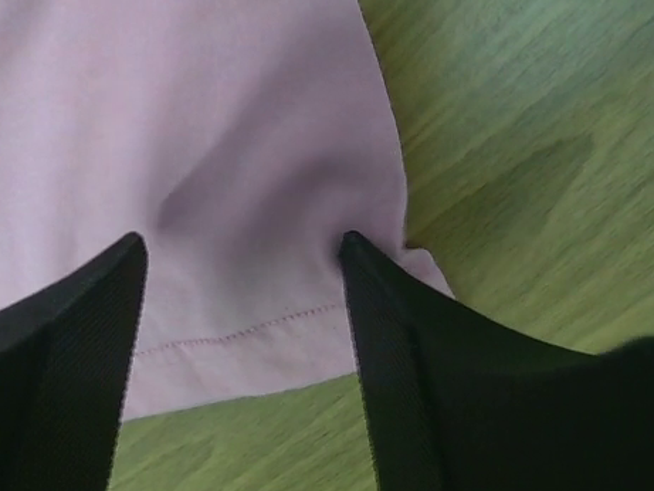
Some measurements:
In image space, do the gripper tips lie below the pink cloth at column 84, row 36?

yes

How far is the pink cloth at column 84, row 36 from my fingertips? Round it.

7 centimetres

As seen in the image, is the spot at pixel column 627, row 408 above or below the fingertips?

below

